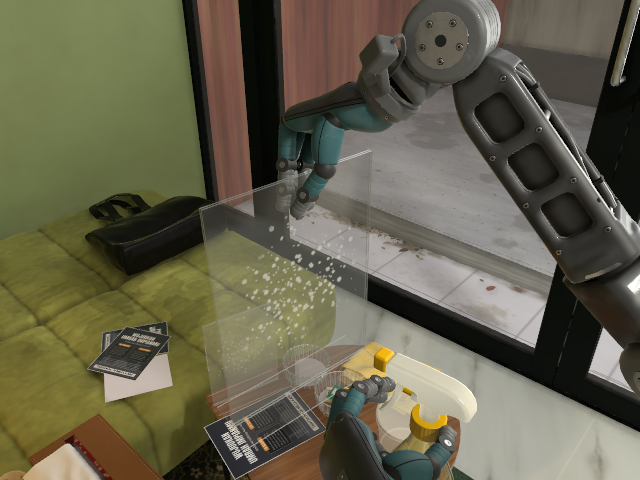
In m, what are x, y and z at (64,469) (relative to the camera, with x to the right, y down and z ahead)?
(-0.388, 0.349, 0.846)

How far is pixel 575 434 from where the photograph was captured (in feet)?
5.340

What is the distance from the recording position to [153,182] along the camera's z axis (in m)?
2.385

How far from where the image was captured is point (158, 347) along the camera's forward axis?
1.409m

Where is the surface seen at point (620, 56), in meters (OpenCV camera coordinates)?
(0.660, -0.403, 1.224)

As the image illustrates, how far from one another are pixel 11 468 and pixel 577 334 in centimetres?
148.5

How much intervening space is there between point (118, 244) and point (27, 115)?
25.69 inches

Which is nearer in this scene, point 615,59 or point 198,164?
point 615,59

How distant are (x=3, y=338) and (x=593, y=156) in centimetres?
160.0

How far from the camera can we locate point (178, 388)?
4.239 ft

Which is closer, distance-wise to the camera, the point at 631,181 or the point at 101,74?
the point at 631,181

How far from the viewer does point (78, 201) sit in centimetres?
215.8

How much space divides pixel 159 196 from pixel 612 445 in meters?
1.726

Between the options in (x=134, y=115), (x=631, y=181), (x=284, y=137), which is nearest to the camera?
(x=284, y=137)

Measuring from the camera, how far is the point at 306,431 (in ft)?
3.567

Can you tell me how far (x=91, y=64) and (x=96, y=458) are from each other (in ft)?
5.178

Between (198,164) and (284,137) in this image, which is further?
(198,164)

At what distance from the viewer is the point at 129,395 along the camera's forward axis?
50.10 inches

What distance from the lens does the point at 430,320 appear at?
6.585 feet

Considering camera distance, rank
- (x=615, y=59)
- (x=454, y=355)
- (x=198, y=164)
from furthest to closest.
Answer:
1. (x=198, y=164)
2. (x=454, y=355)
3. (x=615, y=59)

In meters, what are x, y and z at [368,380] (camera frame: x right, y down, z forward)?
(0.045, 0.130, 0.516)

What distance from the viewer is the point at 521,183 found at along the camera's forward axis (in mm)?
473

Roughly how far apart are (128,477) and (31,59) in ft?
5.097
